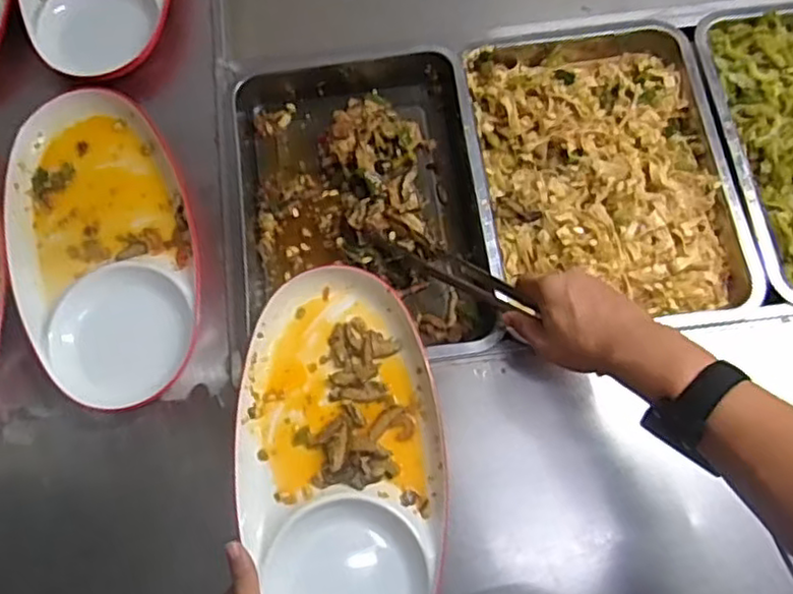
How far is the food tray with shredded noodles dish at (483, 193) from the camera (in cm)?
70.7
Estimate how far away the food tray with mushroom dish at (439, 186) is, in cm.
71.4
